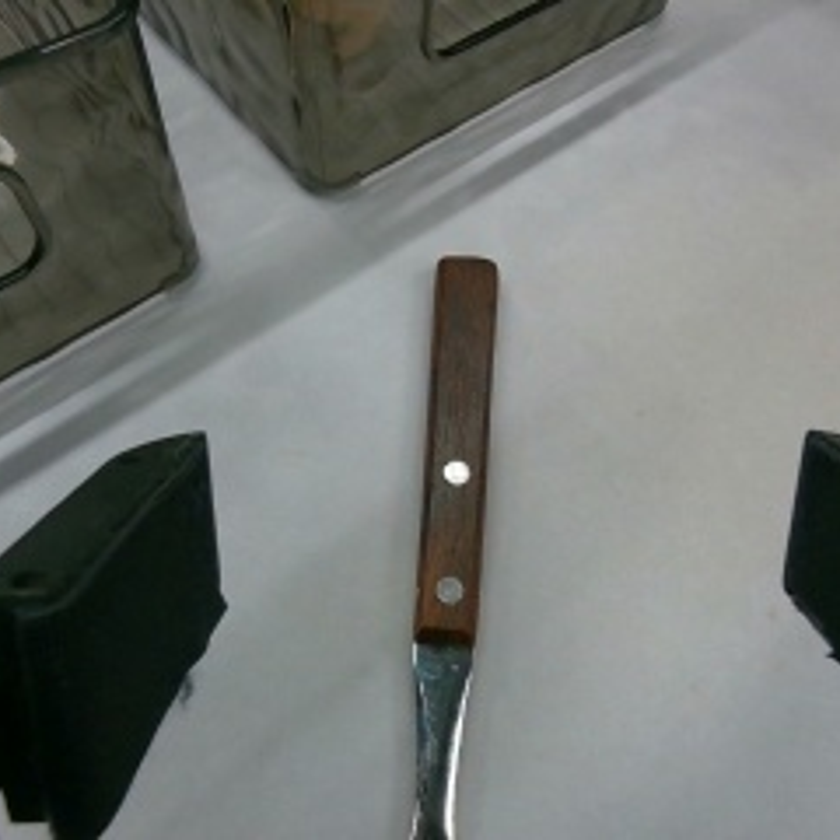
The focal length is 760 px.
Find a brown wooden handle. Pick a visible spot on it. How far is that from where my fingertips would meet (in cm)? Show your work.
Where the fingertips would meet: pixel (508, 471), depth ≈ 11.4 cm
Brown wooden handle: pixel (446, 607), depth ≈ 16.0 cm
Ahead = object depth - fingertip depth = 16.0 - 11.4 = 4.6 cm
Right of the fingertips ≈ -0.9 cm
Down from the fingertips ≈ 3.2 cm
Distance = √(ahead² + right² + down²) = √(4.6² + (-0.9)² + 3.2²) = 5.7 cm
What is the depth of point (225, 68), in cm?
20.9
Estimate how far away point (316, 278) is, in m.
0.203
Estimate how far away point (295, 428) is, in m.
0.184
